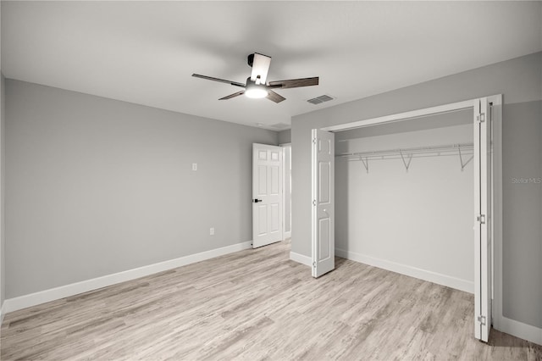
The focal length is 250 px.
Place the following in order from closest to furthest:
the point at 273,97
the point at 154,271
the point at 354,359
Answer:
the point at 354,359 → the point at 273,97 → the point at 154,271

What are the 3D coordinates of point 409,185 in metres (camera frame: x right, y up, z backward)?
(2.09, -0.07, -3.69)

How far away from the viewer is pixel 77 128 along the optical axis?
3.24 meters

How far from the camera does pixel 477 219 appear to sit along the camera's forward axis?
7.27 feet

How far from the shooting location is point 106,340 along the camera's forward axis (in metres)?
2.29

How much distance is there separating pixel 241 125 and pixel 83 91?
2.69 m

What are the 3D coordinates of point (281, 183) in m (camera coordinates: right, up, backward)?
(0.25, -0.07, -5.81)

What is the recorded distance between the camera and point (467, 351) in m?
2.11

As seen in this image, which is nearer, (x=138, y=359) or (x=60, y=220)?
(x=138, y=359)

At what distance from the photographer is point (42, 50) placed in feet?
7.23

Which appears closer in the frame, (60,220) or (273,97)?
(273,97)

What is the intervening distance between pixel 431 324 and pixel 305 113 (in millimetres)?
3376

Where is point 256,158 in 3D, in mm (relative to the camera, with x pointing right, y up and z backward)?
(-318, 463, -5258)

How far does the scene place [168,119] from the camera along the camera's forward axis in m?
4.11

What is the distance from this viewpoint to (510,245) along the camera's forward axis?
7.80 feet

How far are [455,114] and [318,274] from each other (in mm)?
2879

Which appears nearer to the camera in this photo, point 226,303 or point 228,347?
point 228,347

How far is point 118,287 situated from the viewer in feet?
11.2

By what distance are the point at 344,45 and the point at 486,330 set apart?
9.26 feet

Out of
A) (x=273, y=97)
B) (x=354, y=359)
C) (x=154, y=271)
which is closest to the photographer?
(x=354, y=359)

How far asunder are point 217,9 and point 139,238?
3389 millimetres

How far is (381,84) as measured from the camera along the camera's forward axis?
3.02 metres

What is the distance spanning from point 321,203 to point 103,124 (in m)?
3.34
